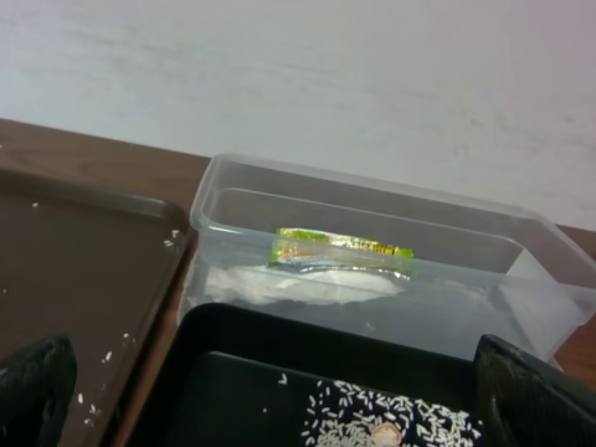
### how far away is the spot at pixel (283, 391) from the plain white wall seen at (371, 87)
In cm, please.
approx. 43.0 centimetres

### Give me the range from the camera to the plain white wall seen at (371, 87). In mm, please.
approx. 565 millimetres

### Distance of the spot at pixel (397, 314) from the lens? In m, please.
approx. 0.301 metres

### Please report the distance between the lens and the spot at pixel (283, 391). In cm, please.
approx. 28.5 centimetres

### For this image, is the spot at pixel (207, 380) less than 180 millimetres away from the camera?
no

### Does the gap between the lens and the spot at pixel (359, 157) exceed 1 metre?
no

